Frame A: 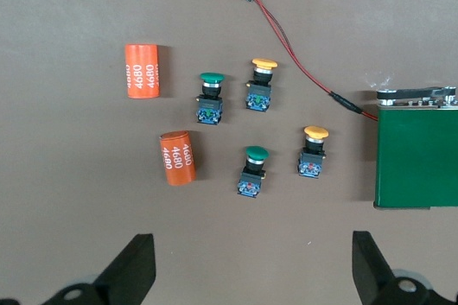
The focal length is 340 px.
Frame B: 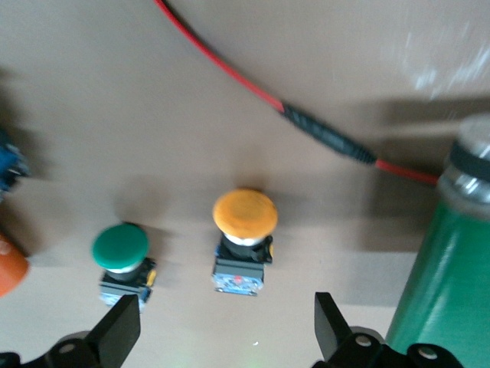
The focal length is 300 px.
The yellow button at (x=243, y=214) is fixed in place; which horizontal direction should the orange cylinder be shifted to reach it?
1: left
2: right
2
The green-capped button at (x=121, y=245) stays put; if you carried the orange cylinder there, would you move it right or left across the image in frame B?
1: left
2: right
2
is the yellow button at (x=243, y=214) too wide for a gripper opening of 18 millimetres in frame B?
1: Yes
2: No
1
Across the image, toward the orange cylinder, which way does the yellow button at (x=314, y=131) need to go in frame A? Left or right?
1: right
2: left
2
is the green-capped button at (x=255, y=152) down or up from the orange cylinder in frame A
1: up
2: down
2
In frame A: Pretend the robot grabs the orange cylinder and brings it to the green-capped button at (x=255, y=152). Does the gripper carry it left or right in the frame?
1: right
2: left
1
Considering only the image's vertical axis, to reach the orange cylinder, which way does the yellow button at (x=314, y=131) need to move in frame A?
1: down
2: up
2
